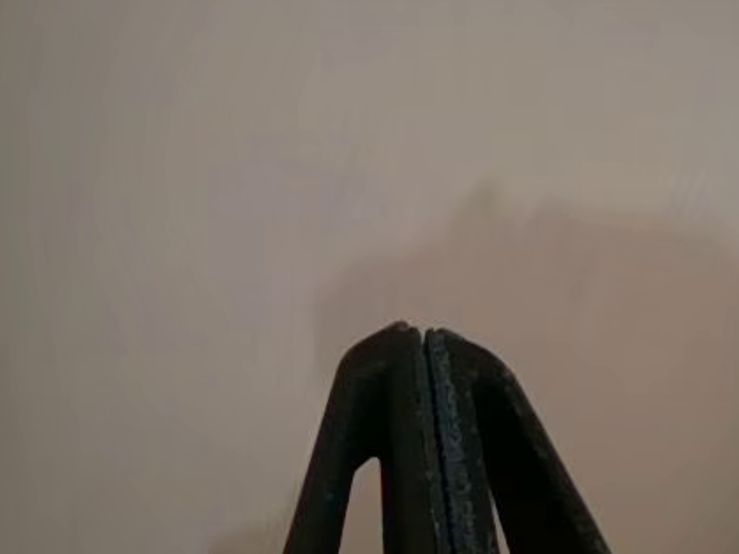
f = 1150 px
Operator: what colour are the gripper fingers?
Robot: they're black.
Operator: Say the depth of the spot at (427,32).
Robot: 29.8 cm
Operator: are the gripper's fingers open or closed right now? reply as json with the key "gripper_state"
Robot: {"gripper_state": "closed"}
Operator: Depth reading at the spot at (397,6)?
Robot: 29.4 cm
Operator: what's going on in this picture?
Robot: a robot gripper is pointing at a plain, pale surface with a soft shadow falling across it.
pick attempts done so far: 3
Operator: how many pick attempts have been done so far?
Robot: 3 pick attempts have been done so far.
